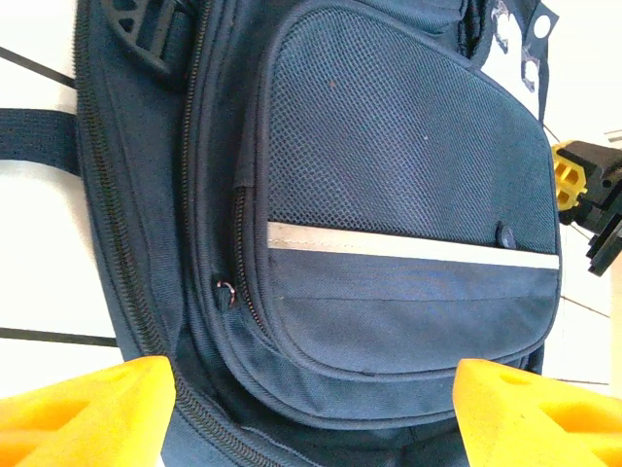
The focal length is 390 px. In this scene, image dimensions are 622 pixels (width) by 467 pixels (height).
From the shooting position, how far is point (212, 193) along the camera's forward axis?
157 mm

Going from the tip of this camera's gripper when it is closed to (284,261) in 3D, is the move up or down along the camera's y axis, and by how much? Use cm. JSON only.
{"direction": "up", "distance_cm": 2.4}

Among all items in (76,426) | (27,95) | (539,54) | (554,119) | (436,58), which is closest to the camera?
(76,426)

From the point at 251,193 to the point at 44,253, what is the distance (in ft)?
0.272

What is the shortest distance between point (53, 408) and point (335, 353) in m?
0.107

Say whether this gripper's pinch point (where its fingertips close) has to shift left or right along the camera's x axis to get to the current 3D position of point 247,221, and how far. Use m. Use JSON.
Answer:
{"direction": "left", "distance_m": 0.025}

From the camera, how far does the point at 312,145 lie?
156mm

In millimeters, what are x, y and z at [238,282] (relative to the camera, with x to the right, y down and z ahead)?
(-27, 18, 149)

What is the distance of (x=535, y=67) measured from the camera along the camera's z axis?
0.902 ft

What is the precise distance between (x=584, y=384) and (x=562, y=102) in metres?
0.376

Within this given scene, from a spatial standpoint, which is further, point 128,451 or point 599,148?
point 599,148

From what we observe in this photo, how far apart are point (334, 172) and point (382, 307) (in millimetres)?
65

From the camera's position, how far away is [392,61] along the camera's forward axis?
17.8cm

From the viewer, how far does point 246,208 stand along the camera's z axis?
145mm

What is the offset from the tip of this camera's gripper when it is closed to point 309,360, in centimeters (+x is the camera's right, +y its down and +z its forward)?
(-0.1, 1.6, 6.0)

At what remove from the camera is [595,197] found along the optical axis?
27.9cm

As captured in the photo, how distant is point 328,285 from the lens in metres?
0.159

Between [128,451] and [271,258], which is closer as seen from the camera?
[128,451]

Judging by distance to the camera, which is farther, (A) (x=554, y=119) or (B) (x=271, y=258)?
(A) (x=554, y=119)

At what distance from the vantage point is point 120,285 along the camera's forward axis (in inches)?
5.70

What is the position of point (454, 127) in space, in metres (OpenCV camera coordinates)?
(0.078, -0.058, 0.206)

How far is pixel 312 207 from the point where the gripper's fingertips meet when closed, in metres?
0.075

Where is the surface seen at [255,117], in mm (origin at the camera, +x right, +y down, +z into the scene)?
(-21, -45, 146)

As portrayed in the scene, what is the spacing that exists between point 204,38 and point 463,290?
176 mm

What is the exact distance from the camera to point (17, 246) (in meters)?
0.141

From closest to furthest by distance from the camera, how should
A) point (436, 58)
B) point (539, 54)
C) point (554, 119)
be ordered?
point (436, 58) < point (539, 54) < point (554, 119)

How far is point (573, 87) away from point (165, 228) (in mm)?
618
